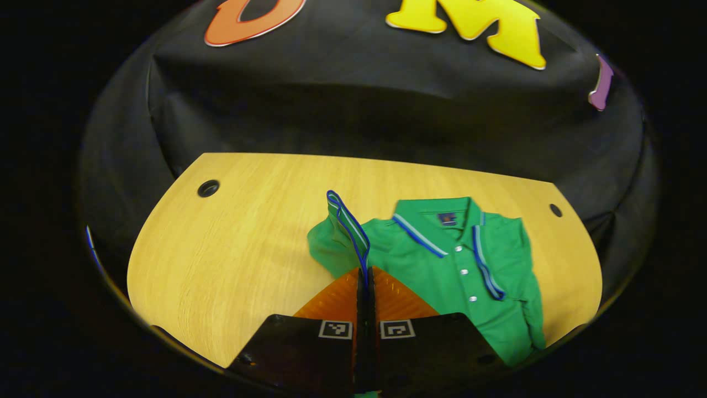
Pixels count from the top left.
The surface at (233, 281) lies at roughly 5.3 inches from the camera.
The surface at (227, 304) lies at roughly 4.5 inches from the camera.
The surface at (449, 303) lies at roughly 5.4 inches from the camera.
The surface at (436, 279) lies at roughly 6.3 inches from the camera.
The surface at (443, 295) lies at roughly 5.7 inches from the camera.
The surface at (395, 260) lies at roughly 7.0 inches from the camera.
